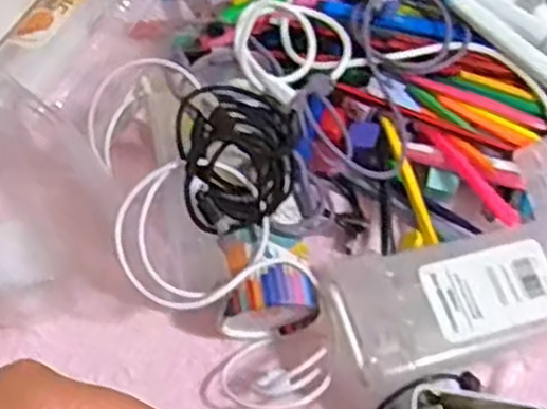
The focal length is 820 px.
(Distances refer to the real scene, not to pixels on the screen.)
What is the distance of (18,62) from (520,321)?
0.376m

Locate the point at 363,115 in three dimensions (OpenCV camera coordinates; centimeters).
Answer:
(6.4, -6.3, 59.6)

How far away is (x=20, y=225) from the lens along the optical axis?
21.94 inches

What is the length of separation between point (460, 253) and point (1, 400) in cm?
33.8

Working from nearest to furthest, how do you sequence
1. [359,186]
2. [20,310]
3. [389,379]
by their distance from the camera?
[389,379] → [20,310] → [359,186]

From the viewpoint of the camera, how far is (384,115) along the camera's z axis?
0.594 meters

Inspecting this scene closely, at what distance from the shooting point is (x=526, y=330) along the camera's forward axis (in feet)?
1.647

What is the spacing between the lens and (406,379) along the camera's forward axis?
1.540 ft

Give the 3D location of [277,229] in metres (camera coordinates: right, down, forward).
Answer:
(0.003, 0.016, 0.511)

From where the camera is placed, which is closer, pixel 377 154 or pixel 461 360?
pixel 461 360

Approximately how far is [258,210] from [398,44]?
188 mm

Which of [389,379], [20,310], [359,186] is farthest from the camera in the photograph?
[359,186]

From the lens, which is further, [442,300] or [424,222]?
[424,222]

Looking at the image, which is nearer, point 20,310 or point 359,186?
point 20,310

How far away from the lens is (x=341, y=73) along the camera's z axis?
58.3 centimetres

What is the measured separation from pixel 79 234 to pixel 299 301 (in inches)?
6.55

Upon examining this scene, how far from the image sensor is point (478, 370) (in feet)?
1.764

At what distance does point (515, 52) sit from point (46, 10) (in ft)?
1.079

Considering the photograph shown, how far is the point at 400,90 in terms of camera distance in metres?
0.598

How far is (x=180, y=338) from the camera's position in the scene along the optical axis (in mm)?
535

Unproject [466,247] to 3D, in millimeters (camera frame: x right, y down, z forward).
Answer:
(120, 27, 525)

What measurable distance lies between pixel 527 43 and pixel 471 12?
4.5 cm

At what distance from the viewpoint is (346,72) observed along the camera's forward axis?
58.6cm
